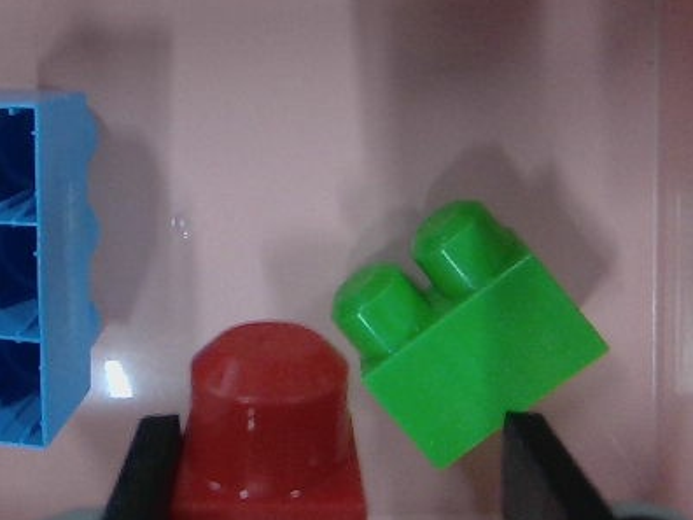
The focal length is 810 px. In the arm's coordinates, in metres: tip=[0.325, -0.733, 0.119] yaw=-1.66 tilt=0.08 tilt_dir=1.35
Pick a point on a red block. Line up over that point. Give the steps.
Red block: at (270, 501)
Going straight down, the gripper lands at: (340, 454)
Offset right in the image ≈ -0.012 m
Offset up in the image ≈ 0.001 m
Image right, in the arm's axes = (cos(yaw), sin(yaw)) = (cos(-1.66), sin(-1.66)) = (-0.089, -0.996)
Image up, in the arm's axes = (-sin(yaw), cos(yaw)) = (0.996, -0.089)
Move = offset right · image right + offset up · image up = -0.012 · (-0.089, -0.996) + 0.001 · (0.996, -0.089) = (0.002, 0.012) m
New position = tip + move = (0.325, -0.733) + (0.002, 0.012) = (0.327, -0.721) m
Distance to move = √(0.002² + 0.012²) = 0.012 m
Lined up already (within 0.02 m)? 0.012 < 0.02, so yes
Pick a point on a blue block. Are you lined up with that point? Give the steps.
Blue block: at (9, 221)
Going straight down, the gripper lands at: (340, 454)
Offset right in the image ≈ -0.087 m
Offset up in the image ≈ 0.038 m
Image right, in the arm's axes = (cos(yaw), sin(yaw)) = (cos(-1.66), sin(-1.66)) = (-0.089, -0.996)
Image up, in the arm's axes = (-sin(yaw), cos(yaw)) = (0.996, -0.089)
Move = offset right · image right + offset up · image up = -0.087 · (-0.089, -0.996) + 0.038 · (0.996, -0.089) = (0.046, 0.083) m
New position = tip + move = (0.325, -0.733) + (0.046, 0.083) = (0.371, -0.650) m
Distance to move = √(0.046² + 0.083²) = 0.095 m
Lined up (within 0.02 m)? 0.095 ≥ 0.02, so no
